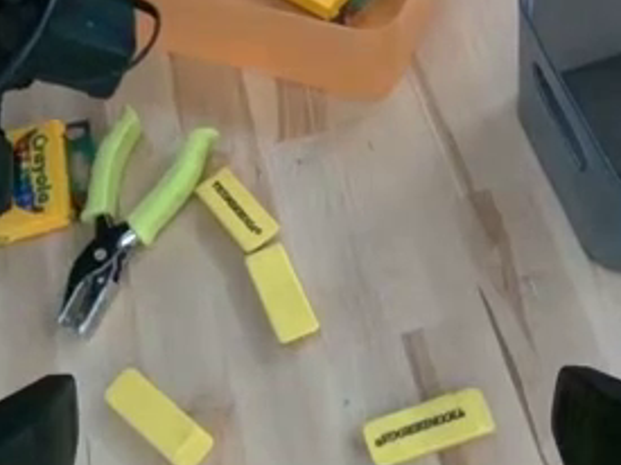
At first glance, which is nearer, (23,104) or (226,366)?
(226,366)

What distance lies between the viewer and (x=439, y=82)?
1.407 feet

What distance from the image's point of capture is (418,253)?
1.254ft

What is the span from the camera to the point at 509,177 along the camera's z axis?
0.396m

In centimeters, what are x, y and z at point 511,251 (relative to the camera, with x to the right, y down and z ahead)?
(10.0, 1.0, 37.7)

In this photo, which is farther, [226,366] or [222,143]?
[222,143]

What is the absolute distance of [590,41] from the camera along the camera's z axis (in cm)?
39.9

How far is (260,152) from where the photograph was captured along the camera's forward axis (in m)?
0.422

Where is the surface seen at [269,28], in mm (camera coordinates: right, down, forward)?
(-24, -115, 425)

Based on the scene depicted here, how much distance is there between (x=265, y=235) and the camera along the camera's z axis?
0.384 metres

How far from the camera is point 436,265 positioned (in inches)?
14.89

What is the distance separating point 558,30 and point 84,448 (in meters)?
0.317

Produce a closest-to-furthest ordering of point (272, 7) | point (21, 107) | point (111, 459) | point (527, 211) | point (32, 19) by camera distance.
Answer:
1. point (32, 19)
2. point (111, 459)
3. point (527, 211)
4. point (272, 7)
5. point (21, 107)

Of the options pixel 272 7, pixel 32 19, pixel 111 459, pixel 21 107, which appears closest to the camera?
pixel 32 19

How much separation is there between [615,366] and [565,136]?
0.108 metres

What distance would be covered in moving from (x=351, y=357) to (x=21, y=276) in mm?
191

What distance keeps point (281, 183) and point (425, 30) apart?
5.10 inches

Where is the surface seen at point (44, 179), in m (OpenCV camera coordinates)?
(-0.155, -0.031, 0.421)

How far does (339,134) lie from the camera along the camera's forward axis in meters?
0.421

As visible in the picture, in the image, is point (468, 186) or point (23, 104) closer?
point (468, 186)

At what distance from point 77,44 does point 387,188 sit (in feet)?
0.567

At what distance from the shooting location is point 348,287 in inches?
14.87

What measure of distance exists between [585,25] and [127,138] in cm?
25.3
